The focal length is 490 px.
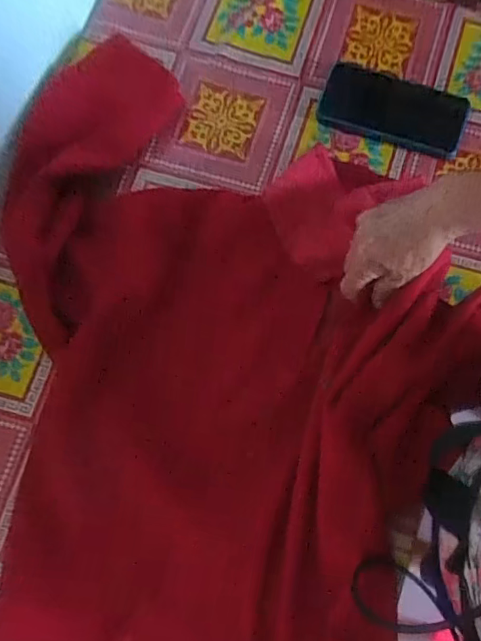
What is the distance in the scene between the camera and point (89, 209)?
0.63 meters

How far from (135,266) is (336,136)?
11.22 inches

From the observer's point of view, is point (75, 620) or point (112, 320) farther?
point (112, 320)

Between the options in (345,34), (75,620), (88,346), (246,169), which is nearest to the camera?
(75,620)

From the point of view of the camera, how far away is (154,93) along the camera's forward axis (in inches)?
27.94

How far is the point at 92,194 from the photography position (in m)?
0.63

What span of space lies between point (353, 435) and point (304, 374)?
0.361ft

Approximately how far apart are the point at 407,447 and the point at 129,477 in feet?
0.96

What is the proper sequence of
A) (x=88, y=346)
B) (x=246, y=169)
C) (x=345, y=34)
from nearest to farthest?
1. (x=88, y=346)
2. (x=246, y=169)
3. (x=345, y=34)

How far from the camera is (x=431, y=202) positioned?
41.8 cm

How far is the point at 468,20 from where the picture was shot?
2.308 feet

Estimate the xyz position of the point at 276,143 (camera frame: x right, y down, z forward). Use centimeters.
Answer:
(5.4, -19.0, 67.1)

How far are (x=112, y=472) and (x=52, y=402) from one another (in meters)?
0.09

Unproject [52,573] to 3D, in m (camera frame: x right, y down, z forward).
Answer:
(-0.189, 0.258, 0.481)

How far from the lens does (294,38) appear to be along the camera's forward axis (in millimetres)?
741

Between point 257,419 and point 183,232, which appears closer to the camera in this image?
point 257,419

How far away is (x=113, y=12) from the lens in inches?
31.41

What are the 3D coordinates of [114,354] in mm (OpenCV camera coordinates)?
(-127, 48, 560)

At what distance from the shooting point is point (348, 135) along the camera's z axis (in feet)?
2.17

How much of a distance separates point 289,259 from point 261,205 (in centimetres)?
6.1

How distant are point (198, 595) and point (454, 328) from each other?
36.1 centimetres

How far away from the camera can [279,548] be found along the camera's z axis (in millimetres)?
454

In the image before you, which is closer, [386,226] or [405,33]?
[386,226]
